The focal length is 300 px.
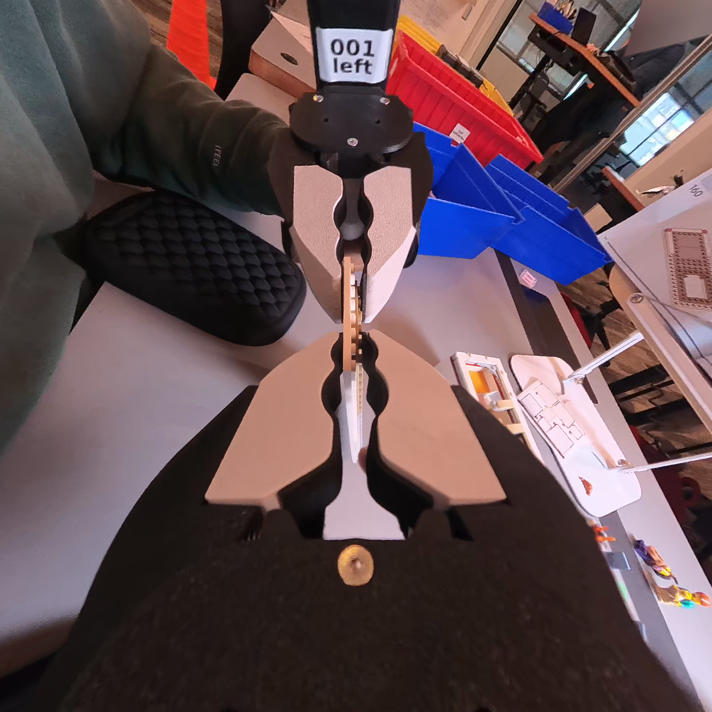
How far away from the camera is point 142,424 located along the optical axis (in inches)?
8.09

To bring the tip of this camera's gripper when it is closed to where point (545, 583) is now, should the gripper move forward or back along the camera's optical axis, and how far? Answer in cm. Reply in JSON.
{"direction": "back", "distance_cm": 9.4}

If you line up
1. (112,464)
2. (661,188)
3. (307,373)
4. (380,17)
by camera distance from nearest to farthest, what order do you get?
(307,373) → (380,17) → (112,464) → (661,188)

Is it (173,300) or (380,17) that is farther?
(173,300)

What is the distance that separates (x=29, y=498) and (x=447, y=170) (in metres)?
0.723

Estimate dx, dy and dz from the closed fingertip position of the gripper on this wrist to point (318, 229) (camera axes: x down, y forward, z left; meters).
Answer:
(-0.055, 0.006, 0.018)

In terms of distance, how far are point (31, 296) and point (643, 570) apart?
0.647m

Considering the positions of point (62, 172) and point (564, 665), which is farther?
point (62, 172)

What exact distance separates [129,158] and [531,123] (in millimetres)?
4301

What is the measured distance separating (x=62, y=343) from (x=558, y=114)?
4021 millimetres

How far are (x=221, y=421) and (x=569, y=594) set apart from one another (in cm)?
8.3

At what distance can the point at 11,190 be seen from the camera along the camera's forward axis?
155 mm

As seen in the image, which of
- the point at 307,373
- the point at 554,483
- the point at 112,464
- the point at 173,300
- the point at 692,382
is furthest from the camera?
the point at 692,382

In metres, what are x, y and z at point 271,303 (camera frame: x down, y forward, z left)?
(-0.050, 0.283, 0.080)

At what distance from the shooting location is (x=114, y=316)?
9.13 inches

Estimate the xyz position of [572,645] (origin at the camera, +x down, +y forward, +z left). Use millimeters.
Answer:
(40, 41, -30)

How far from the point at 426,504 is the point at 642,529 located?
526mm

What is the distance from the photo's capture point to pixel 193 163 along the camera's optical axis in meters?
0.285

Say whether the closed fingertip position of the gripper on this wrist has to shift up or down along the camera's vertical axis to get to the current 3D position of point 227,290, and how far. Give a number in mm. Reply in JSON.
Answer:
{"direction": "up", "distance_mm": 51}

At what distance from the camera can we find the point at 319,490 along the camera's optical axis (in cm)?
7.0

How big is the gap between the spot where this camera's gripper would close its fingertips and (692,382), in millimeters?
369

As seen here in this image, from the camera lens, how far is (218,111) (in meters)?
0.267

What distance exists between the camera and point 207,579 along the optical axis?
0.156 feet

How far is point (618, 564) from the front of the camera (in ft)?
1.064

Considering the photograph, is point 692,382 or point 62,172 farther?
point 692,382

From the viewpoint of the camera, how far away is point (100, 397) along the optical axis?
7.96 inches

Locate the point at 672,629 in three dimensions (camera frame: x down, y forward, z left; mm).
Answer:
(300, 328, -348)
